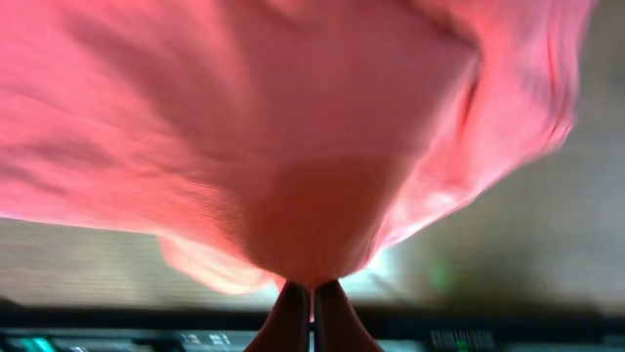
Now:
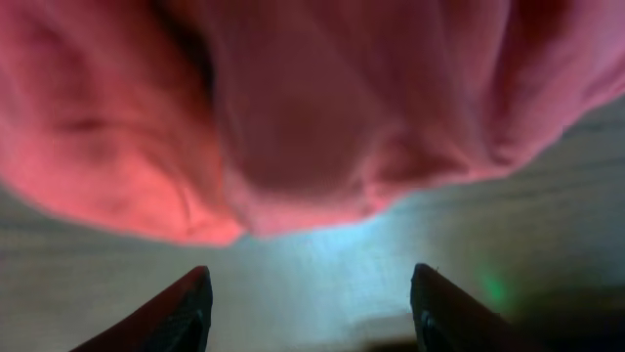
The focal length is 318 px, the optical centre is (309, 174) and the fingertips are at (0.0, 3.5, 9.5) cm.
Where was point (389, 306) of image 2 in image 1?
[365, 293]
